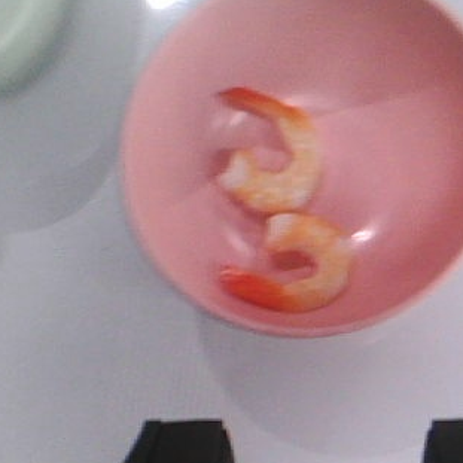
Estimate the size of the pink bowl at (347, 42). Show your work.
Physical size ~ 13.7 cm
Edge pixels: (184, 291), (439, 8)
Size in pixels = sqrt((439 - 184)**2 + (291 - 8)**2) = 381 px
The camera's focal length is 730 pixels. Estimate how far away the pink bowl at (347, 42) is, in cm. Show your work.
Distance = focal length * physical size / size in pixels = 730 * 13.7 / 381 = 26.2 cm
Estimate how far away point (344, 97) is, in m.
0.308
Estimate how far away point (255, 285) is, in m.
0.277
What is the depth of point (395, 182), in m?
0.302
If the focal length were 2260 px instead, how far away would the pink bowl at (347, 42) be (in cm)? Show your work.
Distance = focal length * physical size / size in pixels = 2260 * 13.7 / 381 = 81.3 cm
